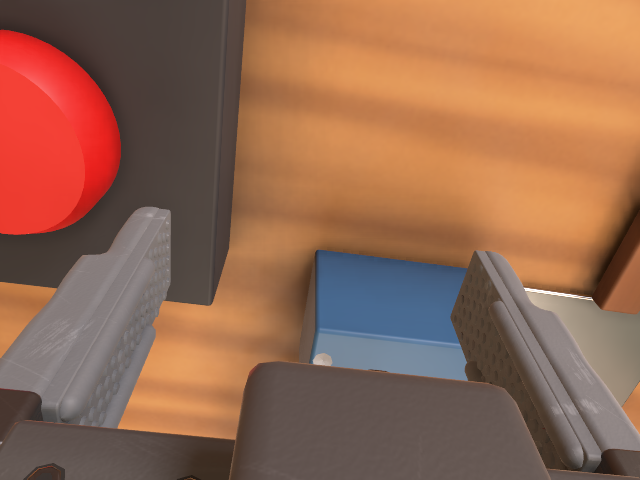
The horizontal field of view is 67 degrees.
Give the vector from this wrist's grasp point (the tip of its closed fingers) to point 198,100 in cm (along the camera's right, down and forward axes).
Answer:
(-4.2, -5.7, 1.2)

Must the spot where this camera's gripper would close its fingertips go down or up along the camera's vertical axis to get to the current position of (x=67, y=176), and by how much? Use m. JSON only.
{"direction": "up", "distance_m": 0.030}

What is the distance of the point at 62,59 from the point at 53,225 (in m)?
0.055

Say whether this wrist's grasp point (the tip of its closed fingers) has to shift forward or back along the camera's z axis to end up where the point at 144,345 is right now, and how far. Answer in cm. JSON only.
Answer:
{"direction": "back", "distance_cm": 3.0}

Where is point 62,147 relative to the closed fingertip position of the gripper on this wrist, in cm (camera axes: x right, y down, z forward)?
(-8.2, -3.8, -0.3)

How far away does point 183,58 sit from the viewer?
16.3 cm

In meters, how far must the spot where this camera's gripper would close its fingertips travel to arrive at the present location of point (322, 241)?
0.099

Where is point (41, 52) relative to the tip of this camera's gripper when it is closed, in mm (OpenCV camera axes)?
(-87, -67, -5)

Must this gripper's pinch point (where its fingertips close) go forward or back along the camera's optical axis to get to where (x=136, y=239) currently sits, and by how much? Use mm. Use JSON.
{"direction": "back", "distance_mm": 29}

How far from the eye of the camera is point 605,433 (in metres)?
0.095

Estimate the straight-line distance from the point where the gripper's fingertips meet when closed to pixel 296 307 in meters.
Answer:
0.124

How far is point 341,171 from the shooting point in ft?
0.778

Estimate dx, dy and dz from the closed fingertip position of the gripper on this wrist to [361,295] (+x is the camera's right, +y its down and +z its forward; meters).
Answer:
(0.019, 0.017, 0.069)

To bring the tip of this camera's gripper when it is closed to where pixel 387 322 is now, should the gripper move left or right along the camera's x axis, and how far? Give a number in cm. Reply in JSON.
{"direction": "right", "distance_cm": 2.9}

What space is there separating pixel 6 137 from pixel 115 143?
1.28 inches

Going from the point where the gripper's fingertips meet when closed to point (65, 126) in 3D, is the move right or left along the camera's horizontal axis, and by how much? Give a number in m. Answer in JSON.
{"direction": "left", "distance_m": 0.079}

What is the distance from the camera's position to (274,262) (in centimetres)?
26.3

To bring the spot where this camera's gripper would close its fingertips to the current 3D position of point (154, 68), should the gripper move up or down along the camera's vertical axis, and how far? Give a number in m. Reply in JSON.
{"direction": "up", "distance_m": 0.067}

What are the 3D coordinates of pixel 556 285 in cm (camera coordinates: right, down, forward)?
(13.2, 2.5, 27.2)
